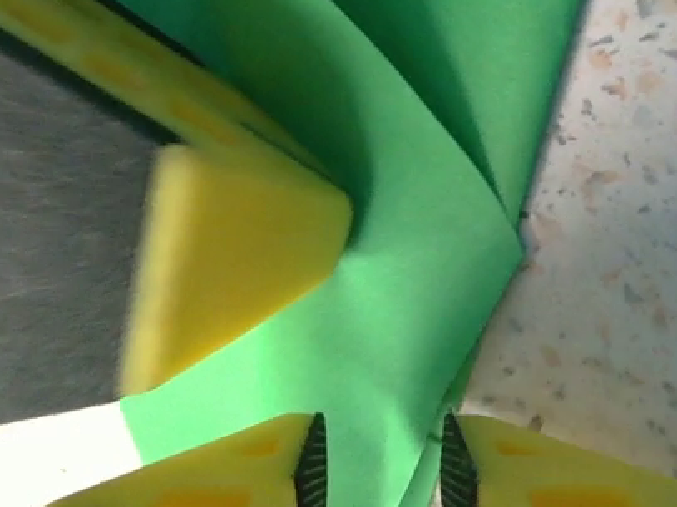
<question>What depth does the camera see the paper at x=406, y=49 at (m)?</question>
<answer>0.093</answer>
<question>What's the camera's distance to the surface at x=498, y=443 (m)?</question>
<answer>0.080</answer>
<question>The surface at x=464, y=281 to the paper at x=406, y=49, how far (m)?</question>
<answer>0.035</answer>
